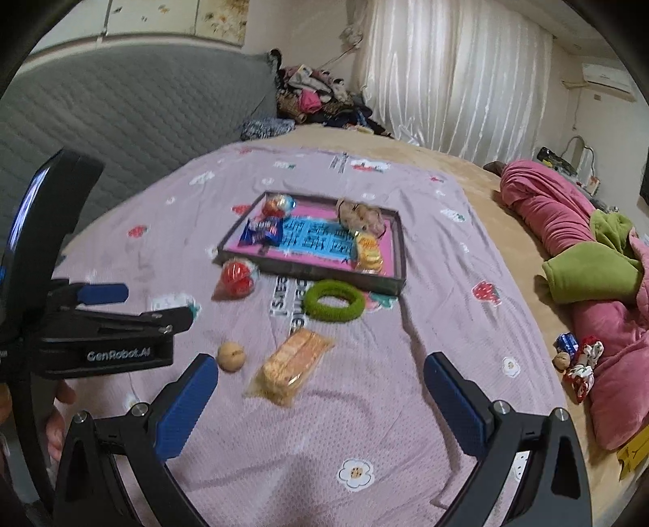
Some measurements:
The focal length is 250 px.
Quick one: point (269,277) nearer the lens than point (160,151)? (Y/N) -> Y
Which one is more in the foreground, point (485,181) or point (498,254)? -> point (498,254)
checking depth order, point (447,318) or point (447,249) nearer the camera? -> point (447,318)
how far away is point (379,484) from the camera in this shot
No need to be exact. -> 17 centimetres
